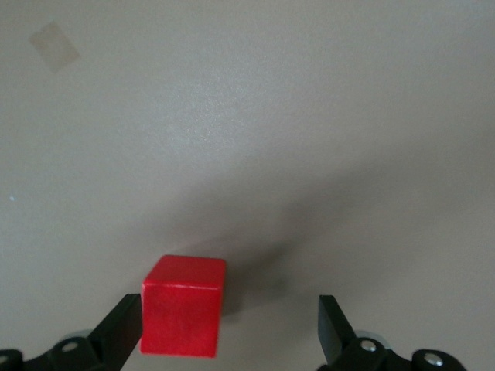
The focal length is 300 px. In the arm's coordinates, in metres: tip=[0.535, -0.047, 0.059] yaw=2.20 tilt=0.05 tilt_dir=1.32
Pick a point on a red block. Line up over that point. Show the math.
Red block: at (182, 289)
Going straight down, the gripper lands at: (233, 262)
Offset right in the image ≈ -0.027 m
Offset up in the image ≈ 0.005 m (measured in the arm's xy plane; from this camera angle, the point appears below the landing spot)
Image right, in the arm's axes = (cos(yaw), sin(yaw)) = (cos(2.20), sin(2.20)) = (-0.589, 0.808)
Image up, in the arm's axes = (-sin(yaw), cos(yaw)) = (-0.808, -0.589)
Move = offset right * image right + offset up * image up = -0.027 * (-0.589, 0.808) + 0.005 * (-0.808, -0.589) = (0.012, -0.025) m
Target = tip + move = (0.535, -0.047) + (0.012, -0.025) = (0.547, -0.072) m
Distance to move = sqrt(0.012^2 + (-0.025)^2) = 0.028 m
Lined up already (within 0.02 m)? 0.028 >= 0.02, so no
